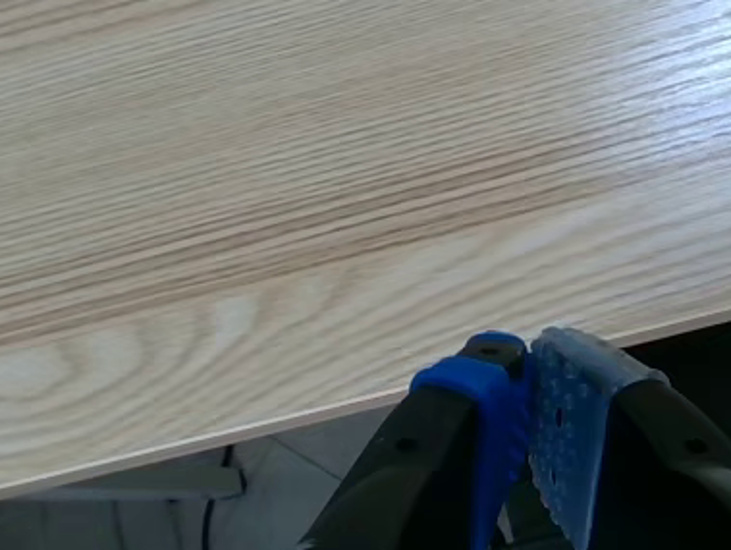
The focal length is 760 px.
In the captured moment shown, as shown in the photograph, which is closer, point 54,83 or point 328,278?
point 328,278

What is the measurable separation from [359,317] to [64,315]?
0.261 feet

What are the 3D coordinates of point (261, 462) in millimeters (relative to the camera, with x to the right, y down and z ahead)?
(-133, 243, 991)

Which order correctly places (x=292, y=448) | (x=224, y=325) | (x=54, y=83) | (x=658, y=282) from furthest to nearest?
(x=292, y=448) > (x=54, y=83) > (x=224, y=325) > (x=658, y=282)

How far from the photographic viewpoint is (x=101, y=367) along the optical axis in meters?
0.204

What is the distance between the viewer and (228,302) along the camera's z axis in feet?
0.661

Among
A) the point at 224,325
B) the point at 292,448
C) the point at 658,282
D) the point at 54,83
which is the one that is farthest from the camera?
the point at 292,448

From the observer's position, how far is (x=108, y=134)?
0.224 meters

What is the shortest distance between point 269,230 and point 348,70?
0.049 m

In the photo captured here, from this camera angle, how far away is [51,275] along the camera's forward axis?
215 millimetres

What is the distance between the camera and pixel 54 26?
0.238m

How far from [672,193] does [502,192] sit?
42mm

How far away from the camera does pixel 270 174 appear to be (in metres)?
0.209

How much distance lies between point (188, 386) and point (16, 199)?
75 millimetres

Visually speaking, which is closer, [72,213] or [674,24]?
[674,24]

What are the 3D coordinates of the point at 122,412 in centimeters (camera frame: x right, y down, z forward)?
(-6.1, 3.5, 20.0)

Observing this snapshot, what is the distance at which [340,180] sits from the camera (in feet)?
0.668

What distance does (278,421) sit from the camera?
0.190m

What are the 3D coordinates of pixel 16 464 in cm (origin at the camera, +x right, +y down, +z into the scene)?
(-8.8, 4.9, 20.2)

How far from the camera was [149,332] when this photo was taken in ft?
0.670

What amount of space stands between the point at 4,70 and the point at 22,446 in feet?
0.358

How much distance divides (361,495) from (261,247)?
0.129 meters

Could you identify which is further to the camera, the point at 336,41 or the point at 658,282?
the point at 336,41
